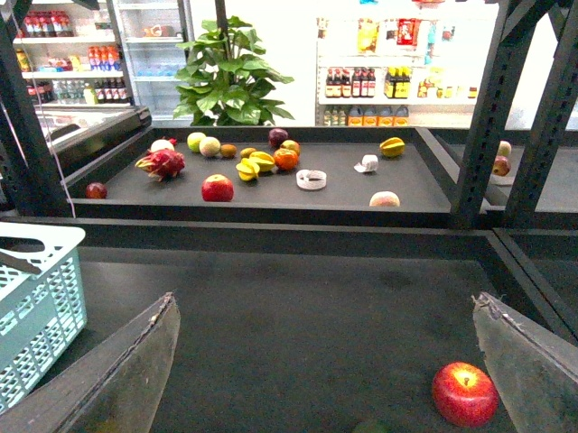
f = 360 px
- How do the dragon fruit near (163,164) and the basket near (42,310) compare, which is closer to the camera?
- Of the dragon fruit near (163,164) and the basket near (42,310), the one in front from the camera's view is the basket.
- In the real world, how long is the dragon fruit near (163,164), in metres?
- The maximum extent of the dragon fruit near (163,164) is roughly 0.137 metres.
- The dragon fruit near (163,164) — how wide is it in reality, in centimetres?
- To grasp the dragon fruit near (163,164), the gripper must open about 9.3 centimetres.
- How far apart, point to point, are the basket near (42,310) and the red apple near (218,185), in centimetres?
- The segment joining the basket near (42,310) and the red apple near (218,185) has a length of 58.8 centimetres.
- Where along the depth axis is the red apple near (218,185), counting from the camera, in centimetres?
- From the lens, the red apple near (218,185) is about 104.3 centimetres away.
